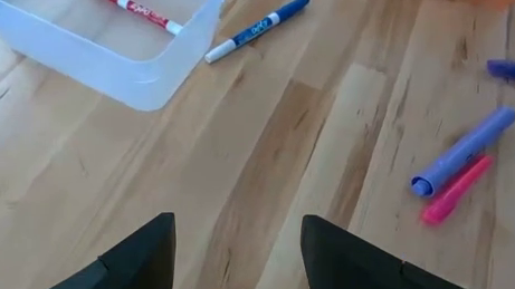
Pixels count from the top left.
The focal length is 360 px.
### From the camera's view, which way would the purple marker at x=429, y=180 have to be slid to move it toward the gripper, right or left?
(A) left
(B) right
A

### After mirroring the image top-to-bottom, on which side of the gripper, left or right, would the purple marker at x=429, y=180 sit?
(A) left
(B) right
B

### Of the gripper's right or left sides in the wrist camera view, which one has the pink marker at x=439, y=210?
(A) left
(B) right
B

